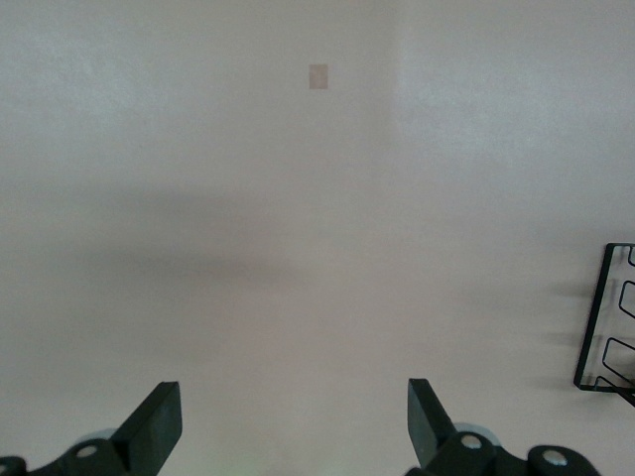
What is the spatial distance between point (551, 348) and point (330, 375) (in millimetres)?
332

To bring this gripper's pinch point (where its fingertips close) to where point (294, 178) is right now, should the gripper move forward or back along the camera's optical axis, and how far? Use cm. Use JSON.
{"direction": "forward", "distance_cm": 35.4}

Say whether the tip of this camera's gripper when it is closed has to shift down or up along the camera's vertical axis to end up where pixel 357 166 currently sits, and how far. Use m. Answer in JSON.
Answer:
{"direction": "up", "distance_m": 0.164}

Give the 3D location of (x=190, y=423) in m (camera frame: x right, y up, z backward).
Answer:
(-0.208, -0.292, -0.613)

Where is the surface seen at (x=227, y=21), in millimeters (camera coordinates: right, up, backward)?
(-115, 275, -474)

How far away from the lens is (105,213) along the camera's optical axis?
536 millimetres

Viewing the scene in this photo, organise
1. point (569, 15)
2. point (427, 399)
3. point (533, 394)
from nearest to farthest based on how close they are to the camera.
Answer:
point (427, 399) → point (569, 15) → point (533, 394)

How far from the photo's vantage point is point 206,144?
1.674 feet

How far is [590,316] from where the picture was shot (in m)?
0.554

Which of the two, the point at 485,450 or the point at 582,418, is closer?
the point at 485,450

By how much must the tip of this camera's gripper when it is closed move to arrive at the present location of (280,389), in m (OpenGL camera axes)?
(-0.052, -0.166, -0.430)

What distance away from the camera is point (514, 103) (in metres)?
0.490

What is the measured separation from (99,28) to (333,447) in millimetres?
686

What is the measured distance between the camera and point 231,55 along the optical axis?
48.3 centimetres

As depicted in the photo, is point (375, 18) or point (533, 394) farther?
point (533, 394)

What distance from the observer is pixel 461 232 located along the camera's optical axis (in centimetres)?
53.1

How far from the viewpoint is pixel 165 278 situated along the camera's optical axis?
1.825 feet

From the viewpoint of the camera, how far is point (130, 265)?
55.3 centimetres

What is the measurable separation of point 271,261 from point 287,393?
21.4 centimetres

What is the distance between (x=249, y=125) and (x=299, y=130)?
0.065 m

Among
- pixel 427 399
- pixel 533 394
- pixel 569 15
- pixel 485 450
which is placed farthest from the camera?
pixel 533 394

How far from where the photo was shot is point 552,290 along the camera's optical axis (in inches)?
21.56

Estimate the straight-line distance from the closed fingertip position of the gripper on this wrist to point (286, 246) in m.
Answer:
0.383

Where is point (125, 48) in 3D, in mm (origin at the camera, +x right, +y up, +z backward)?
(-248, 247, -484)

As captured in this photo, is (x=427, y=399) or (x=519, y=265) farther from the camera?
(x=519, y=265)

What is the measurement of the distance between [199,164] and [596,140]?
1.722 feet

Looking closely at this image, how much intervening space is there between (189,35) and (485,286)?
1.706 feet
